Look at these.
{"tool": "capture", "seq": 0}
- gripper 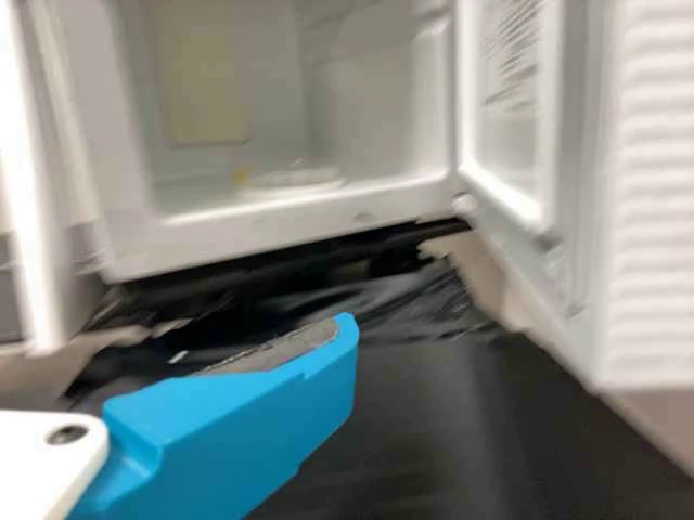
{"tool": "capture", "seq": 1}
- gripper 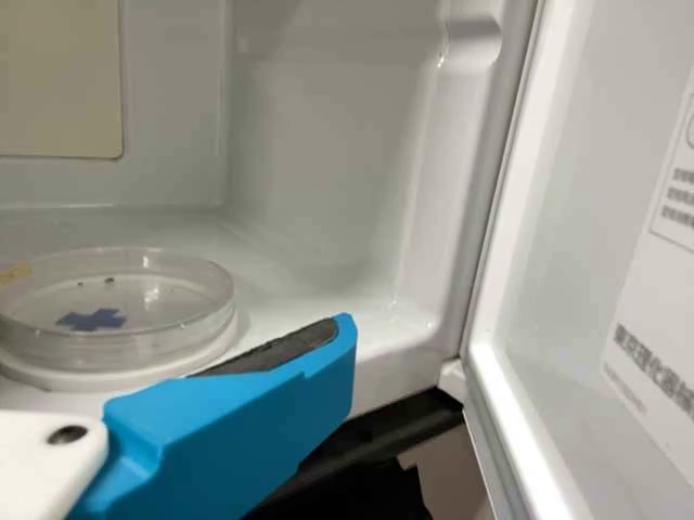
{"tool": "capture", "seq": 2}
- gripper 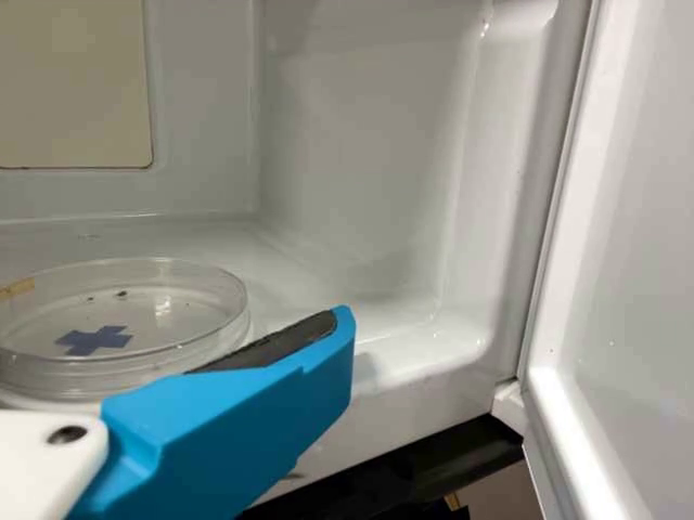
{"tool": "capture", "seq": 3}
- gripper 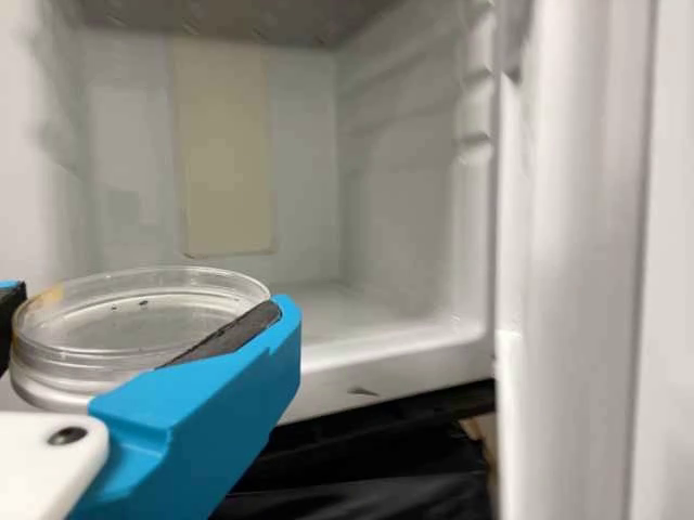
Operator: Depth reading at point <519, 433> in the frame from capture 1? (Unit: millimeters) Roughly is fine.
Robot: 176 mm
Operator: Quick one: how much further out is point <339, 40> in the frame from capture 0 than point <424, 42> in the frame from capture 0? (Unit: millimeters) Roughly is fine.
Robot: 86 mm
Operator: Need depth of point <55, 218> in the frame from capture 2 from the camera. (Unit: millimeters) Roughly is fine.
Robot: 323 mm
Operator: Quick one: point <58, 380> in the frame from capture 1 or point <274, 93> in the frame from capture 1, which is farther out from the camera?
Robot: point <274, 93> in the frame from capture 1
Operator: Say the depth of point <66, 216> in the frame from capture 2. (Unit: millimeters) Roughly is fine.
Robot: 326 mm
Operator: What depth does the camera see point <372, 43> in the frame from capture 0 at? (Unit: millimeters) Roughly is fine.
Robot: 480 mm
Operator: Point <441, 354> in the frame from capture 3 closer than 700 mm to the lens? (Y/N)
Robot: Y
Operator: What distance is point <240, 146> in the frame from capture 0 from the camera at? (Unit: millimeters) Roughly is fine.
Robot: 583 mm
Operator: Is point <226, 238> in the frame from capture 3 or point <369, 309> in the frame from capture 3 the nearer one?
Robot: point <369, 309> in the frame from capture 3
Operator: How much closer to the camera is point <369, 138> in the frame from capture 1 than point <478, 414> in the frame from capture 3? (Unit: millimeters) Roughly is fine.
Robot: 79 mm
